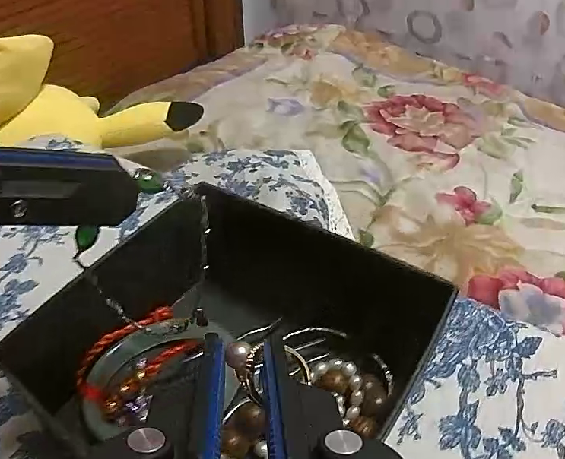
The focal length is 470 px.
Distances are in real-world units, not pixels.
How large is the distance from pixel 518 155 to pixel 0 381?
0.979 metres

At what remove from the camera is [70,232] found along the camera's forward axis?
28.4 centimetres

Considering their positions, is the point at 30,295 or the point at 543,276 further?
the point at 543,276

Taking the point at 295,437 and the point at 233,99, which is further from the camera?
the point at 233,99

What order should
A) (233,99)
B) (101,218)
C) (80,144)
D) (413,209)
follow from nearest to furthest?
(101,218) < (80,144) < (413,209) < (233,99)

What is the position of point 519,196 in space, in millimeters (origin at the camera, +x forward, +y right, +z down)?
(787, 439, -61)

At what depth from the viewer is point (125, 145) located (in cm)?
67.2

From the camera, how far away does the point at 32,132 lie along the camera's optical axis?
0.576 m

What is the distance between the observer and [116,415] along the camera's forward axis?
172 millimetres

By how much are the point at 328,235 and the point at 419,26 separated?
1924 mm

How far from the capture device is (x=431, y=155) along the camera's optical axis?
2.886ft

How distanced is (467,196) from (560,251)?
0.632 feet

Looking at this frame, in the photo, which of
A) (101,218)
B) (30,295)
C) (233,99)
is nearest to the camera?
(101,218)

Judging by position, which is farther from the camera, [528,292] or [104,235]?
[528,292]

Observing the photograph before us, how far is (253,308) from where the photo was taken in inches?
9.06

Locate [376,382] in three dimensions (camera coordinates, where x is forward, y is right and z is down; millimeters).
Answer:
(178, 38, 61)

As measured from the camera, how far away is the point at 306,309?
0.697 feet

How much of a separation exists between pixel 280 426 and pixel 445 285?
105mm

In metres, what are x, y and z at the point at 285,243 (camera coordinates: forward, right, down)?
(0.205, 0.001, 0.006)

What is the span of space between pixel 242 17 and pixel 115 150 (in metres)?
1.673

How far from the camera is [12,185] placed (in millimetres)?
108

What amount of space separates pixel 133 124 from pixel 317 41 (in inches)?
29.74

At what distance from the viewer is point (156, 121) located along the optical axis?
66.8cm
